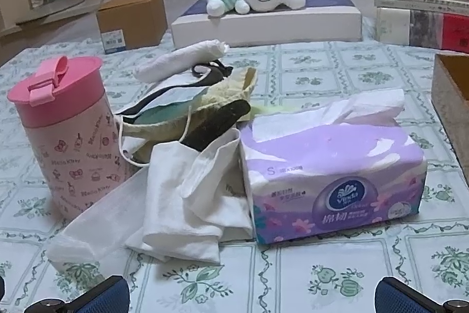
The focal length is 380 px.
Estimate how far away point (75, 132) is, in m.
0.289
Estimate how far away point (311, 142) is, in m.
0.270
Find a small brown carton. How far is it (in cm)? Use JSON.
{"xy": [130, 22], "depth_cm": 70.4}
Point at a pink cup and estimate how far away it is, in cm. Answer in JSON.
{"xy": [62, 104], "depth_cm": 27.1}
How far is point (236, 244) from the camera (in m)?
0.294
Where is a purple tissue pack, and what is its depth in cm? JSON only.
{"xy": [330, 178], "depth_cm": 25.7}
